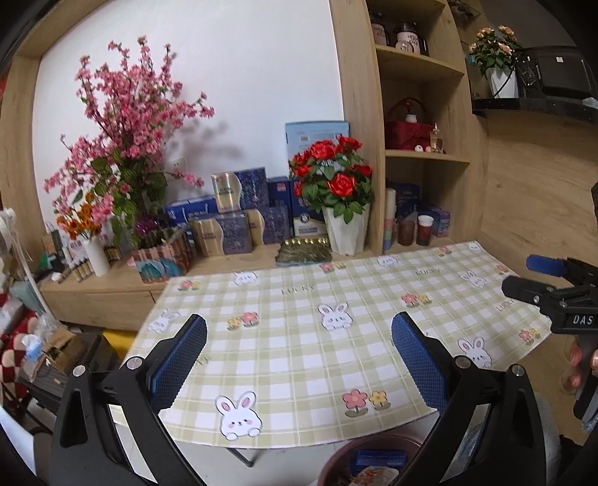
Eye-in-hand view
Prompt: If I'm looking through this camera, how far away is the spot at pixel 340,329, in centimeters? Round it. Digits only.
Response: 48

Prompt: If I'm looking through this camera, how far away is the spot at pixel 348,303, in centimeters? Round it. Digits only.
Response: 56

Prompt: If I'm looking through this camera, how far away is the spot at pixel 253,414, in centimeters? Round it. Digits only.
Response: 31

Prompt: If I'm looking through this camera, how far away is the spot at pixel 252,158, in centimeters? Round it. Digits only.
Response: 98

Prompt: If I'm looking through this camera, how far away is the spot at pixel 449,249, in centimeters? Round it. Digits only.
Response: 75

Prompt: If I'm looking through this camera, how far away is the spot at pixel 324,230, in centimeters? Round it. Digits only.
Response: 104

